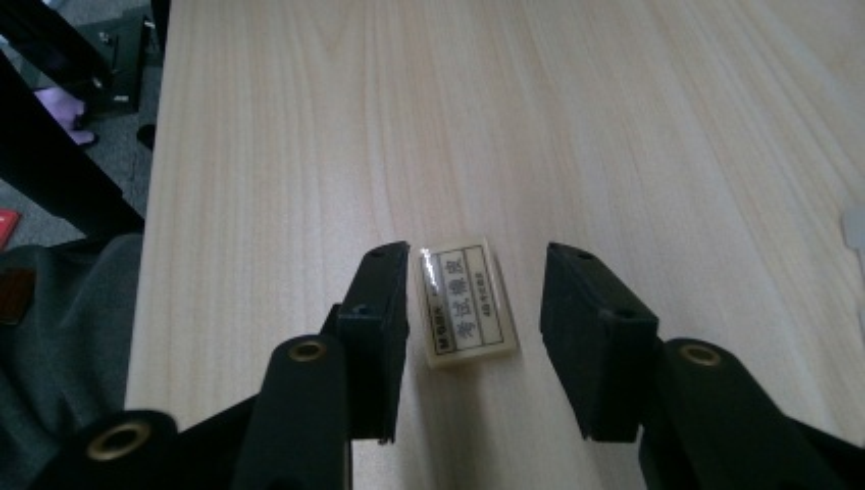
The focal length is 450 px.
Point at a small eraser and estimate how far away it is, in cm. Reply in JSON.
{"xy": [464, 309], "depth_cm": 11.7}
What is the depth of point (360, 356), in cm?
7.2
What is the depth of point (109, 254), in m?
0.246
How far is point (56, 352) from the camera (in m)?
0.216
